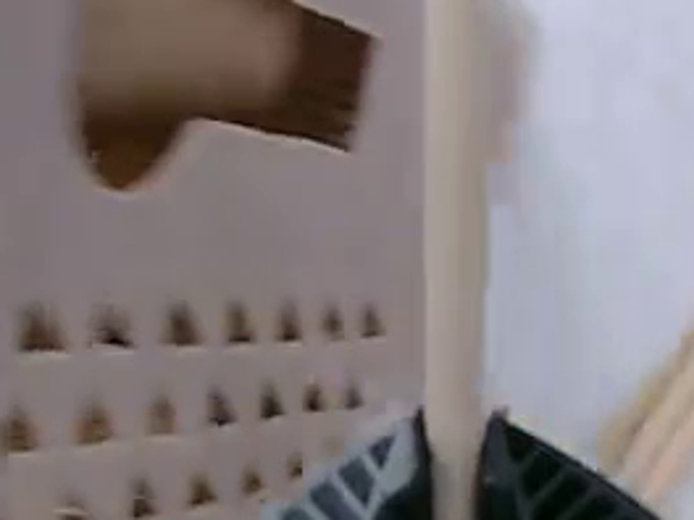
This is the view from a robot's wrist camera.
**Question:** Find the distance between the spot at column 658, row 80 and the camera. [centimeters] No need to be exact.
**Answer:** Approximately 26 centimeters.

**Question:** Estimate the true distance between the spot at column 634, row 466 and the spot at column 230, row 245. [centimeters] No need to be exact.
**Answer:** Roughly 11 centimeters.

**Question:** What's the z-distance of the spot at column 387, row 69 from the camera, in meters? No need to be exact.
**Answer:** Around 0.24 meters.

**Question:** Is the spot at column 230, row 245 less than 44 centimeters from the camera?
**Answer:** Yes

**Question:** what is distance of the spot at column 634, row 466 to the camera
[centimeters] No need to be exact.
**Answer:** Close to 26 centimeters.

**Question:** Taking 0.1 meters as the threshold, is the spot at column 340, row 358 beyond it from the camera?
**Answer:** Yes

